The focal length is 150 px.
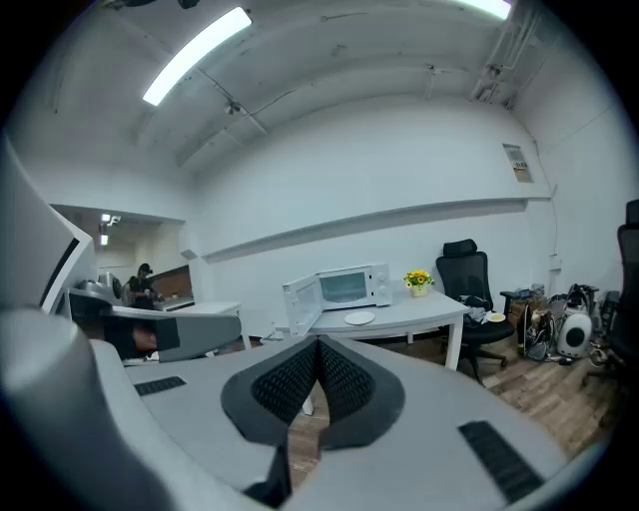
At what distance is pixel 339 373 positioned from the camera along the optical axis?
7.9 centimetres

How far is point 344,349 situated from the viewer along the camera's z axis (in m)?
0.088

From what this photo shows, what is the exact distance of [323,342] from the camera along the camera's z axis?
0.326 ft

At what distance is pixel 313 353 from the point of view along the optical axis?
0.099 m

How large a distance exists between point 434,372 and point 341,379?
0.172 feet

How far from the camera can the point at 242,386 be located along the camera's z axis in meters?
0.046

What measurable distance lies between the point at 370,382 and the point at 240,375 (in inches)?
2.30

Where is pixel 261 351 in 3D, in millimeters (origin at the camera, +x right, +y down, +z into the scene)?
(-37, 60, 82)

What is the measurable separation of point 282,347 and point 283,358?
1.8 centimetres

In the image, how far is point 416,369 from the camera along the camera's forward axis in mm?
56

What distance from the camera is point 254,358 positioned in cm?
7.1

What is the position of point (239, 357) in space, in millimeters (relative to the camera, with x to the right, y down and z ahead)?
(-46, 57, 70)

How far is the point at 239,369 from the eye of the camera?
0.190 feet
